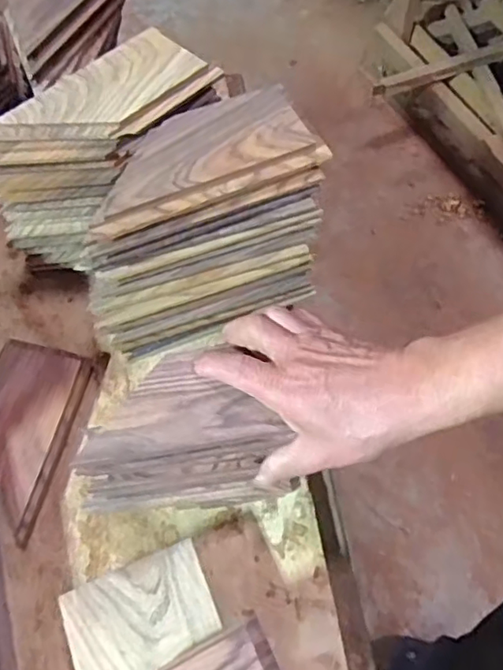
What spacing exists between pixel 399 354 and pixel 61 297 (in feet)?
1.183

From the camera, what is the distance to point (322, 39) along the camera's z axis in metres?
1.990

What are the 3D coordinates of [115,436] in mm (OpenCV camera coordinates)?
(-91, 67, 410)

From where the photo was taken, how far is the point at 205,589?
43.5 centimetres

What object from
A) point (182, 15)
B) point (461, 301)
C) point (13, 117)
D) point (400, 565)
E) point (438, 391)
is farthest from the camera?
point (182, 15)

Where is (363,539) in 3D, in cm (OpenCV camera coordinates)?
(22.2, 40.5, 123.5)

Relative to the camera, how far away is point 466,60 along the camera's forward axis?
1.622 meters

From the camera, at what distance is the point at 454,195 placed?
1615 mm

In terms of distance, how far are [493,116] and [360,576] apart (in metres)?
1.177

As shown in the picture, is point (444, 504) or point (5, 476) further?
point (444, 504)

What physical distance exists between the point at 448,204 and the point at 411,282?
273mm

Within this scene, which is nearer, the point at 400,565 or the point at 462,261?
the point at 400,565

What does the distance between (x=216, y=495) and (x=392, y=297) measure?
1103mm

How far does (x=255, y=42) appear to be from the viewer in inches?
77.52

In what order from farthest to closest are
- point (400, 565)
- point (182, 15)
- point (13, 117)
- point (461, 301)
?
point (182, 15)
point (461, 301)
point (400, 565)
point (13, 117)

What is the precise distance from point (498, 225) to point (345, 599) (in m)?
1.341

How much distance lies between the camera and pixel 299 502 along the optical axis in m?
0.515

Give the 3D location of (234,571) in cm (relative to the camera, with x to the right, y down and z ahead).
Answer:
(-1.3, 18.5, 49.0)

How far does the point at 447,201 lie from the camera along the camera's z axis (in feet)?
5.268

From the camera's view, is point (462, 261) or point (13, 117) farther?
point (462, 261)

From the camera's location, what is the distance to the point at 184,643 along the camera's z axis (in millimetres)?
419

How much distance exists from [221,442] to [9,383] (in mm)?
227

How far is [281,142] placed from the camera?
469 millimetres
